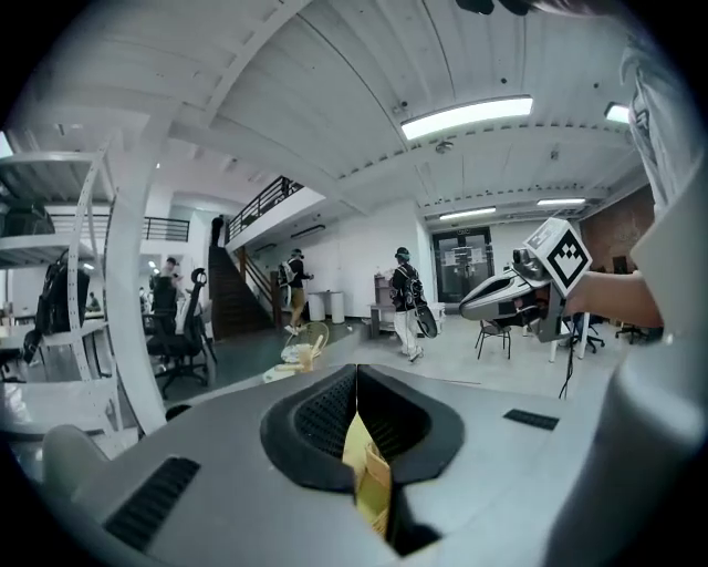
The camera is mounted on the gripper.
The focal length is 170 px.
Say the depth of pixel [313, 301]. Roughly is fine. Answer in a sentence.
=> It's roughly 13 ft from the lens.
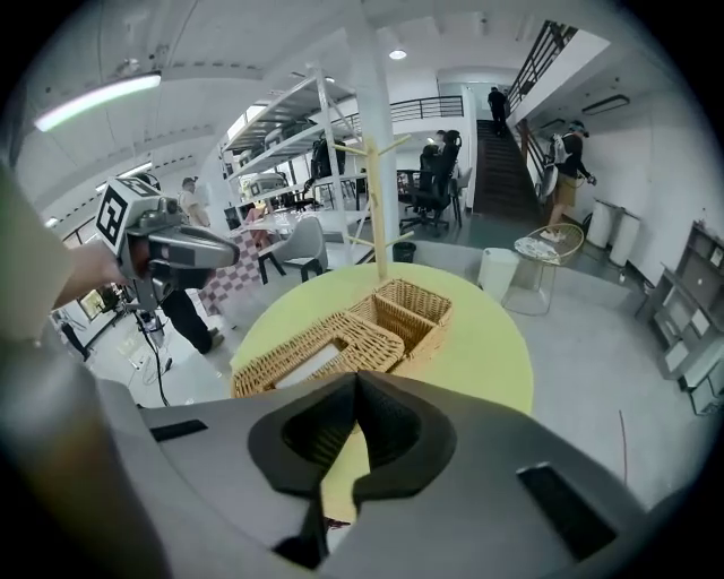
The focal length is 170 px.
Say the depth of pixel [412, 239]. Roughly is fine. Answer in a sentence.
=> It's roughly 6 ft from the lens.
